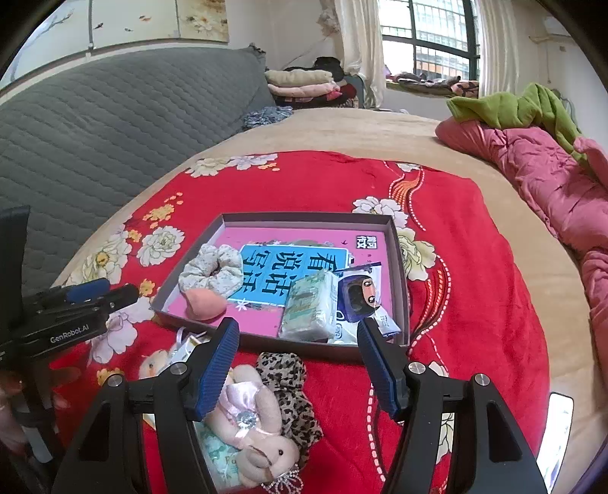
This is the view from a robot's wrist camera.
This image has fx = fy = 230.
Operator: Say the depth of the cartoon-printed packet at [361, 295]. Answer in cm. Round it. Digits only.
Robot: 24
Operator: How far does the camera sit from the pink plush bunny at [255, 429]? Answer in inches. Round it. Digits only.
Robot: 6
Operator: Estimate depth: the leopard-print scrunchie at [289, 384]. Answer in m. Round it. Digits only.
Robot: 0.18
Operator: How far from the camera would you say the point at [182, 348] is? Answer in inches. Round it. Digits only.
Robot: 8
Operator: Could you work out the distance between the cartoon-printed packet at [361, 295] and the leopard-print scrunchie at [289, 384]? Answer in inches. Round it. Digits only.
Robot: 5
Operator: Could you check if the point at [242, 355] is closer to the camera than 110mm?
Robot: nope
